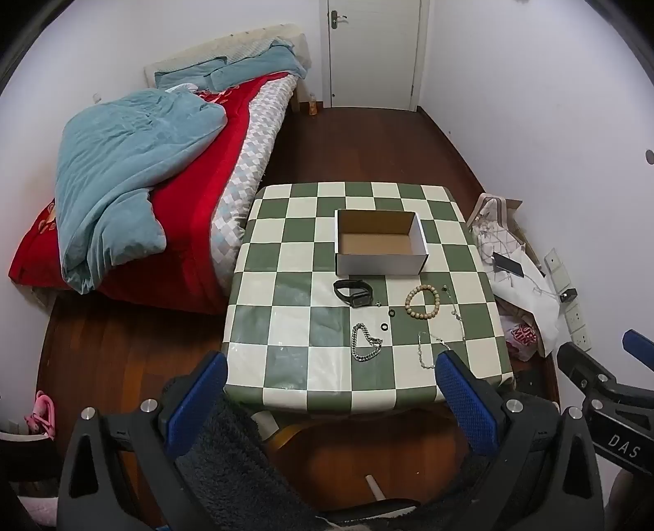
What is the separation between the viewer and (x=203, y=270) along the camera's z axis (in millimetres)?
601

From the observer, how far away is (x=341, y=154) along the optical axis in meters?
1.577

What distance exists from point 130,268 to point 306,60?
7.025 ft

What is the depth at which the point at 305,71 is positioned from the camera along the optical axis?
160.2cm

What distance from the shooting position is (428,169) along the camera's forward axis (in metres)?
1.487

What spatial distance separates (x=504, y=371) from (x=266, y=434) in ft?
1.618

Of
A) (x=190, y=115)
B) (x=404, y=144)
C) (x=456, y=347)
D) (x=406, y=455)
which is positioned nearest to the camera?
(x=456, y=347)

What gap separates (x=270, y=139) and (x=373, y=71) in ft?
5.463

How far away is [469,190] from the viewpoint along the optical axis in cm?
138.0

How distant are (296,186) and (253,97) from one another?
3.003 feet

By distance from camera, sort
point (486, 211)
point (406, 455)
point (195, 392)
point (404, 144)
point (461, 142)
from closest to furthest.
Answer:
point (195, 392)
point (406, 455)
point (486, 211)
point (461, 142)
point (404, 144)

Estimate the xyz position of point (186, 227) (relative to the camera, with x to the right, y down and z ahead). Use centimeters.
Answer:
(-34.8, -9.7, 55.2)

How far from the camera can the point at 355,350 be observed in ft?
1.382

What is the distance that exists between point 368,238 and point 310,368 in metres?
0.309

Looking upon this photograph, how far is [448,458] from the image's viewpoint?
592 millimetres

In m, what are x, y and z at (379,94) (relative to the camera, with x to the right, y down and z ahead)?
(0.493, -1.647, 1.994)

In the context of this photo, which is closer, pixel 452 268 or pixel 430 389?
pixel 430 389

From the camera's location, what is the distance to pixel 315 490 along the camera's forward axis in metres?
0.562

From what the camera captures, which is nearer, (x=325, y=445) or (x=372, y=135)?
(x=325, y=445)

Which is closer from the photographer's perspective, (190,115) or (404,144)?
(190,115)

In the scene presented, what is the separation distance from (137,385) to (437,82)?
108.57 inches

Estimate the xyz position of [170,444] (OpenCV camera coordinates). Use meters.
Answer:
(-0.048, 0.054, 0.052)

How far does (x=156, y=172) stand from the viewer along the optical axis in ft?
1.953
